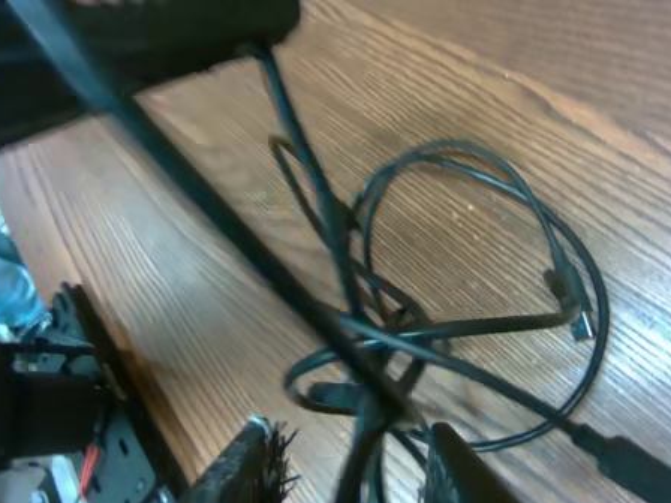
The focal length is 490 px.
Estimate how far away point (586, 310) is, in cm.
25.1
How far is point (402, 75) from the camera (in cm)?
34.9
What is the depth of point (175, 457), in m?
0.377
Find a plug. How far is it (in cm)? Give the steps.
Pixel: (628, 464)
Opposite edges: (621, 486), (644, 449)
Size in pixels = √((644 − 621)² + (486 − 449)²) = 44 px
Real size ≈ 2.0 cm
Distance = focal length × real size / size in pixels = 490 × 2.0 / 44 = 22.3 cm
